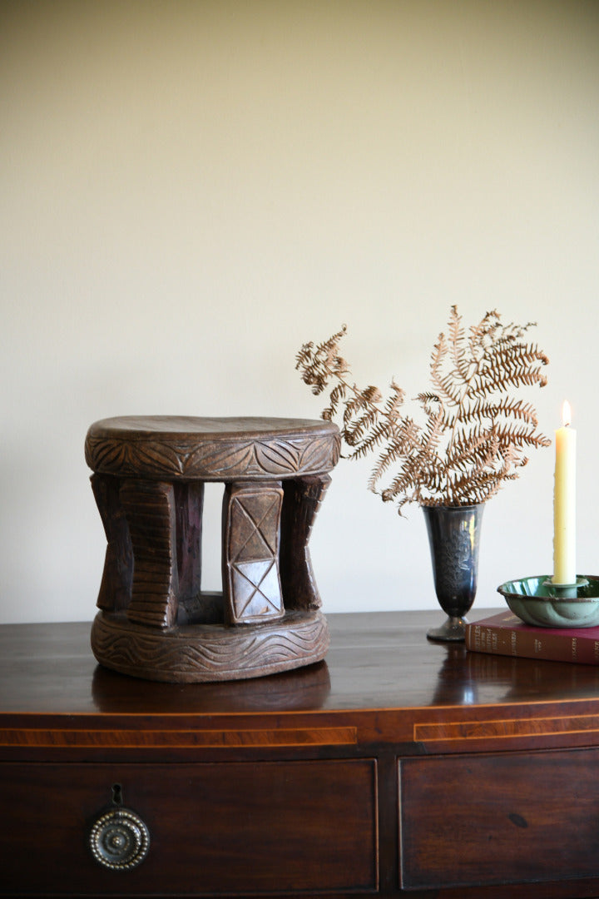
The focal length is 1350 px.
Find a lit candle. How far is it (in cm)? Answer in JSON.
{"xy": [564, 502], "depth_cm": 139.3}
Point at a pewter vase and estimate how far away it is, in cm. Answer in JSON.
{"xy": [454, 563], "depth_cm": 147.4}
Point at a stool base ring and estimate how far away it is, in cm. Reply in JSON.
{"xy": [208, 648], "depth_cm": 133.5}
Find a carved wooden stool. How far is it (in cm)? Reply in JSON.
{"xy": [171, 535], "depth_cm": 134.8}
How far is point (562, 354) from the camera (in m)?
1.673
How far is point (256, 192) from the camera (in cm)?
162.3
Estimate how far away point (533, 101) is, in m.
1.648
